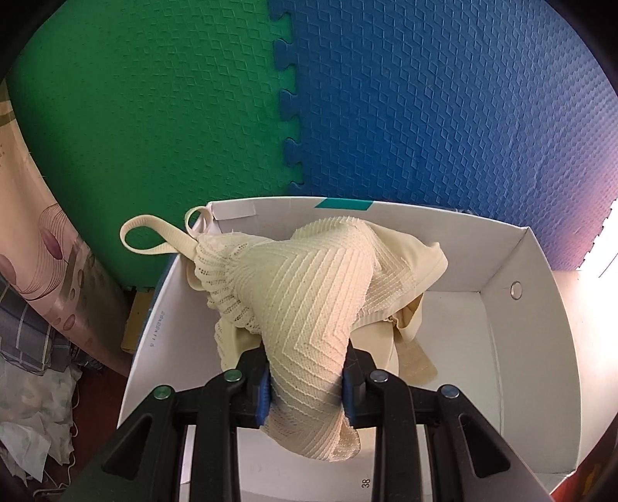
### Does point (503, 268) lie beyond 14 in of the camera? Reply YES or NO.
NO.

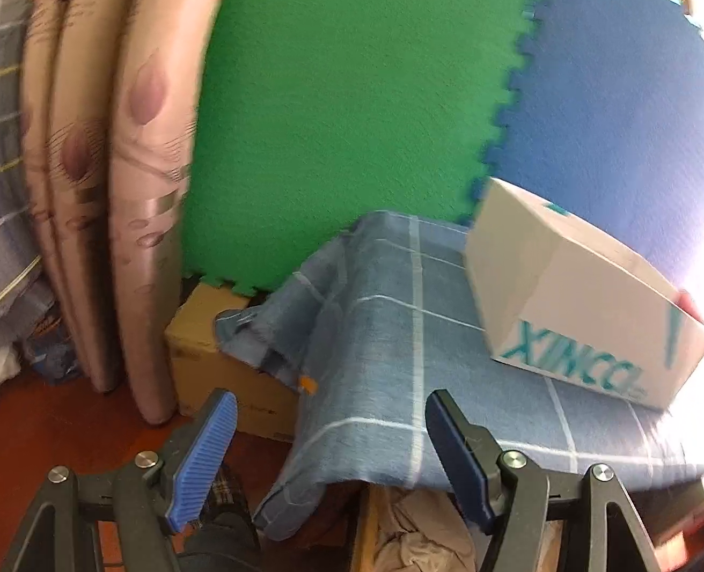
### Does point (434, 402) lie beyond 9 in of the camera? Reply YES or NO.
NO.

